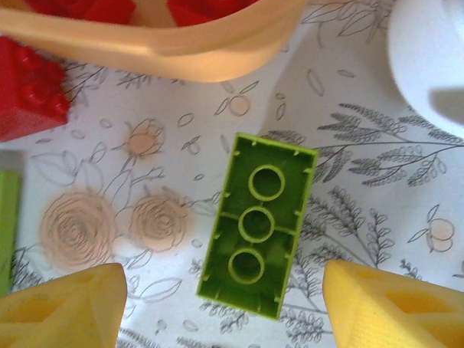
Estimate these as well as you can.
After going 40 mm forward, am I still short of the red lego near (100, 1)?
yes

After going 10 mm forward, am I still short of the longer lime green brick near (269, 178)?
yes

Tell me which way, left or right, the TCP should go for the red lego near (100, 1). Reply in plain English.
The red lego near (100, 1) is positioned to the gripper's left.

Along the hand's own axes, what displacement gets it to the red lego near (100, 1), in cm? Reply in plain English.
In the end effector's own frame, reaching the red lego near (100, 1) takes a move of 4.9 cm left, 8.1 cm up and 6.7 cm forward.

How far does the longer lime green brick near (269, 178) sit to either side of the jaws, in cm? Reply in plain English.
The off-center distance of the longer lime green brick near (269, 178) from the gripper centerline is 1.8 cm right.

